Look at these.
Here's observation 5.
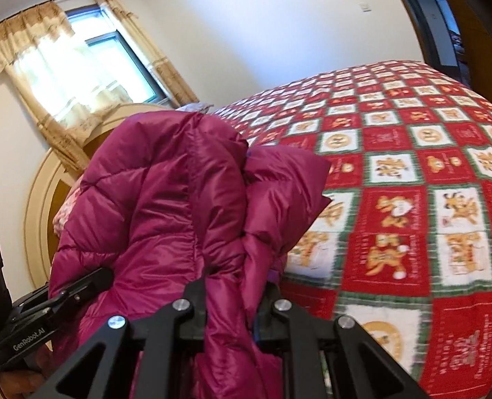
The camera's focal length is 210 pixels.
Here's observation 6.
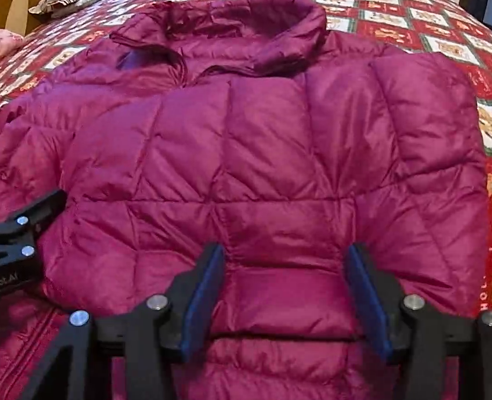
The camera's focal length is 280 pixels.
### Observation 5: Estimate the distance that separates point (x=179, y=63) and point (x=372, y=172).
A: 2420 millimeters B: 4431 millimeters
A: 2420 millimeters

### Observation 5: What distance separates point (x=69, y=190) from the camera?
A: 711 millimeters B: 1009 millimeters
B: 1009 millimeters

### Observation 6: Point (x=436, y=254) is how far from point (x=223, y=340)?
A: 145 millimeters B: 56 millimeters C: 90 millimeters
C: 90 millimeters

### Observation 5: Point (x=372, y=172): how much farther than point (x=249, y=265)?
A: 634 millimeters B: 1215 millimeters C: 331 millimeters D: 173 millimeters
D: 173 millimeters

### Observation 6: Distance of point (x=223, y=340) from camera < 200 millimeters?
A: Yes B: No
A: Yes

